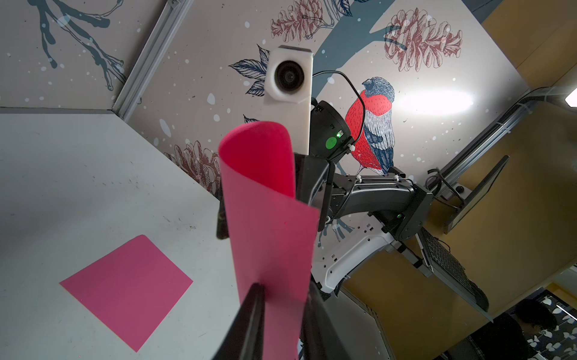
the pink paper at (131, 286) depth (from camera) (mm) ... 346
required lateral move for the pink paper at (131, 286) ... left
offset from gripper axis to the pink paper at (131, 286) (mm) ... 263 left, then 227 down
